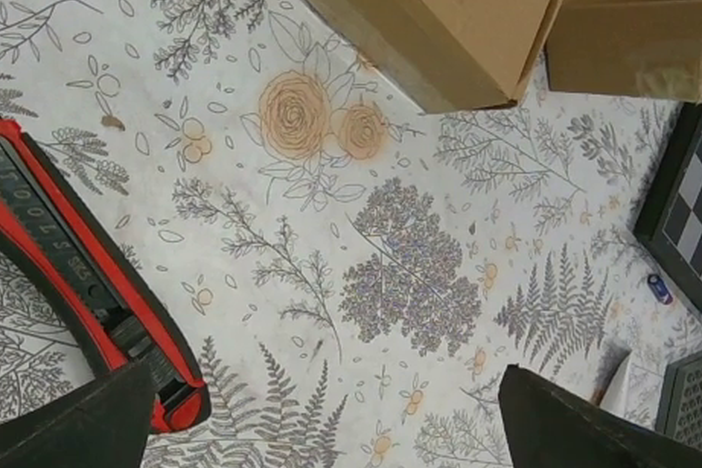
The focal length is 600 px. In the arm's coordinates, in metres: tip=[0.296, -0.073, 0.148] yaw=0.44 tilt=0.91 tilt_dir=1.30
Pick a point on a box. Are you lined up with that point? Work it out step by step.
Box: pixel (451, 12)
Spot straight below the gripper: (144, 301)
Error right in the picture ≈ 0.123 m
Error up in the picture ≈ 0.114 m
Picture right, in the arm's axes = (cos(yaw), sin(yaw)) = (cos(0.44), sin(0.44)) = (0.905, 0.426)
Picture up, in the arm's axes = (-sin(yaw), cos(yaw)) = (-0.426, 0.905)
Move = error right × picture right + error up × picture up = 0.123 × (0.905, 0.426) + 0.114 × (-0.426, 0.905) = (0.063, 0.156) m
New position = tip + move = (0.296, -0.073) + (0.063, 0.156) = (0.359, 0.083) m
Length of the move = √(0.063² + 0.156²) = 0.168 m
Lined up (within 0.02 m)? 0.168 ≥ 0.02, so no
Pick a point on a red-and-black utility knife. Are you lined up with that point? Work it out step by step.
Red-and-black utility knife: pixel (20, 203)
Spot straight below the gripper: (144, 301)
Error right in the picture ≈ -0.040 m
Error up in the picture ≈ 0.039 m
Picture right, in the arm's axes = (cos(yaw), sin(yaw)) = (cos(0.44), sin(0.44)) = (0.905, 0.426)
Picture up, in the arm's axes = (-sin(yaw), cos(yaw)) = (-0.426, 0.905)
Move = error right × picture right + error up × picture up = -0.040 × (0.905, 0.426) + 0.039 × (-0.426, 0.905) = (-0.053, 0.018) m
New position = tip + move = (0.296, -0.073) + (-0.053, 0.018) = (0.243, -0.055) m
Length of the move = √((-0.053)² + 0.018²) = 0.056 m
Lined up (within 0.02 m)? 0.056 ≥ 0.02, so no
